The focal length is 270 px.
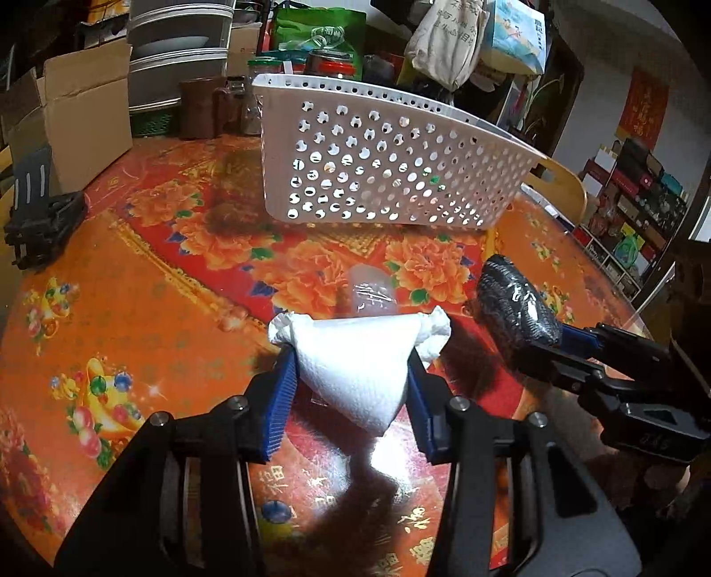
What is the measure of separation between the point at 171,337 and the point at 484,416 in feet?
0.555

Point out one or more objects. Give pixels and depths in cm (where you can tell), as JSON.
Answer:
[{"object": "white folded cloth", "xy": [356, 360], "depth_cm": 10.6}, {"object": "white perforated basket", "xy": [387, 173], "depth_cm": 20.7}, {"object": "brown mug", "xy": [200, 109], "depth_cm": 34.5}, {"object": "clear plastic packet", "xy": [371, 295]}]

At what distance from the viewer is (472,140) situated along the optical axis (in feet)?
0.635

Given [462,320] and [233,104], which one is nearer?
[462,320]

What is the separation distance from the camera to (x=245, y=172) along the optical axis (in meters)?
0.305

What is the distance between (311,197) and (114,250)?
0.187 meters

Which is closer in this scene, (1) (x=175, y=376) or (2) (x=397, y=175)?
(1) (x=175, y=376)

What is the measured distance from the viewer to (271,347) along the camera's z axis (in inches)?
6.13

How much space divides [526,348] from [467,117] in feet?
1.190

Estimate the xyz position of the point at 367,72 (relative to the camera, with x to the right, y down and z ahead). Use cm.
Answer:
(8.3, -92.0, 95.3)

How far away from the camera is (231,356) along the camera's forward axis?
0.145 metres

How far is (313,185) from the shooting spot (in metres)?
0.202

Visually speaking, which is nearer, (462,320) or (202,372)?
(202,372)

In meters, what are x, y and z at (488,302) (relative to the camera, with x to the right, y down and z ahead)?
(0.088, 0.014, 0.155)

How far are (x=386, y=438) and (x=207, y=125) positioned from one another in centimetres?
50.5

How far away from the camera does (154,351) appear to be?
13.2cm

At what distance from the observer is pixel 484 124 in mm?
304

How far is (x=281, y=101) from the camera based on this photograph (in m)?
0.144
